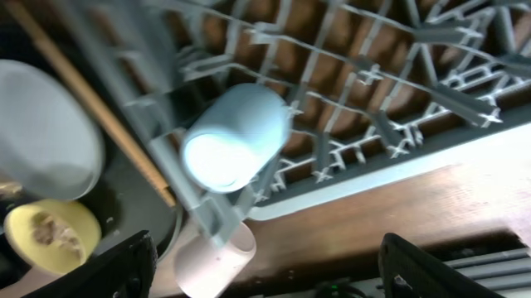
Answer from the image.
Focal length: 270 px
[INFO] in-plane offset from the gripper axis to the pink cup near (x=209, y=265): Left: 6 cm / down: 18 cm.
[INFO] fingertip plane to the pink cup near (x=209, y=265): 15 cm.
